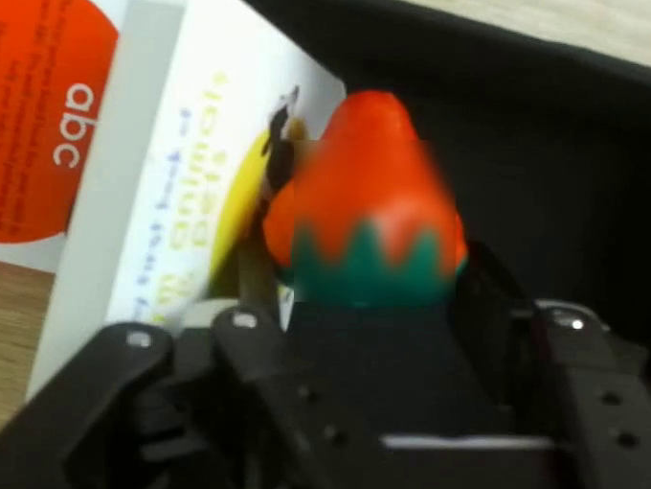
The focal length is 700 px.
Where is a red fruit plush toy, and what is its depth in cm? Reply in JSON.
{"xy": [380, 189], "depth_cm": 14.3}
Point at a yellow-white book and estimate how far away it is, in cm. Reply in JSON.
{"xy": [159, 171], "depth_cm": 12.0}
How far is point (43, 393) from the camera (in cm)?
10.3
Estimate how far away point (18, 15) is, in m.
0.195
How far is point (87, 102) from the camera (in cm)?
20.0
